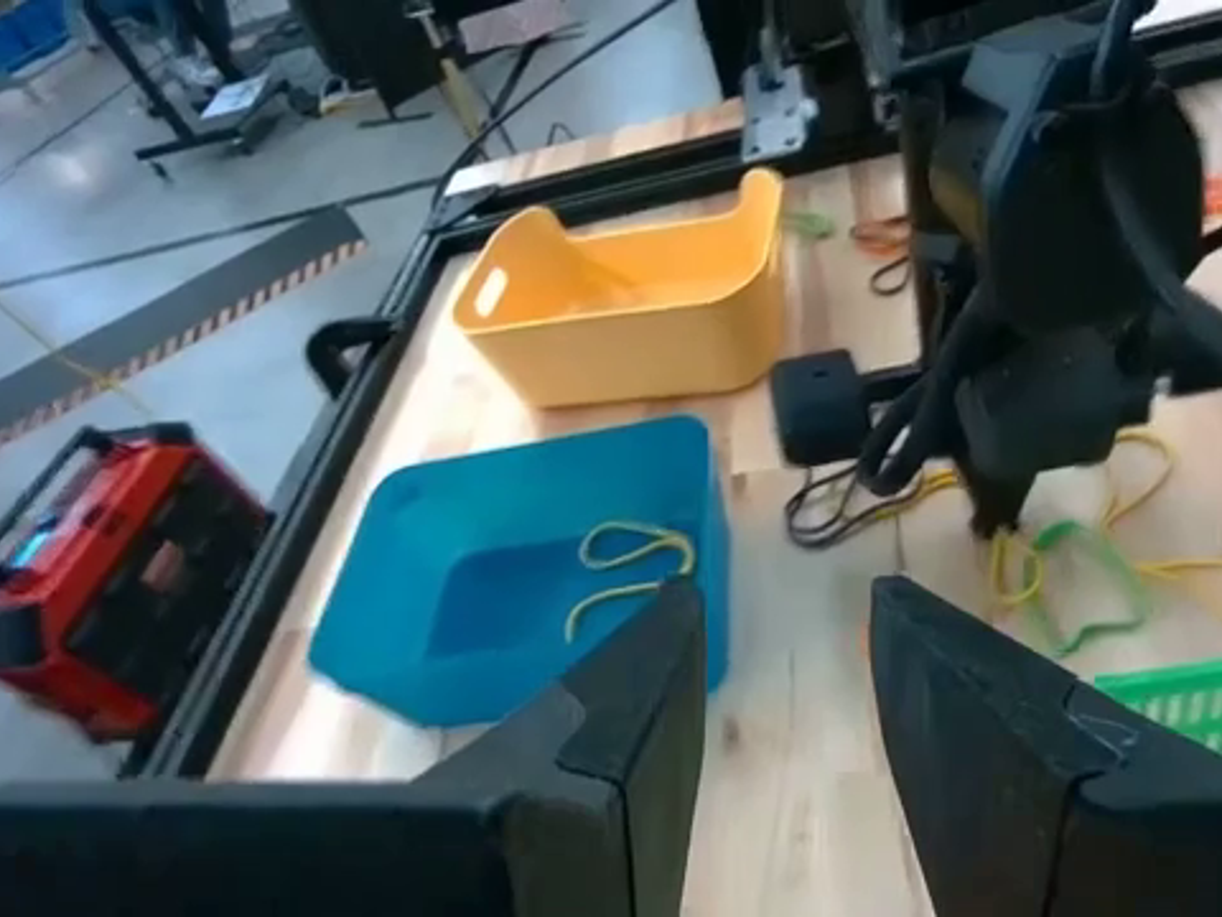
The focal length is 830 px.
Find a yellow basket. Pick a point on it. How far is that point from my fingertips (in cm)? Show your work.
Where the fingertips would meet: pixel (791, 610), depth ≈ 11.0 cm
Yellow basket: pixel (632, 314), depth ≈ 45.8 cm
Ahead = object depth − fingertip depth = 45.8 − 11.0 = 34.8 cm
Right of the fingertips ≈ -5.6 cm
Down from the fingertips ≈ -10.3 cm
Total distance = √(ahead² + right² + down²) = √(34.8² + (-5.6)² + (-10.3)²) = 36.7 cm
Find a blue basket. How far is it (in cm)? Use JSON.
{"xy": [462, 584], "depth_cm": 46.0}
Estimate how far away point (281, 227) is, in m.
3.20
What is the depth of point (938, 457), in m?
0.33
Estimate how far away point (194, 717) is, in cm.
42.5
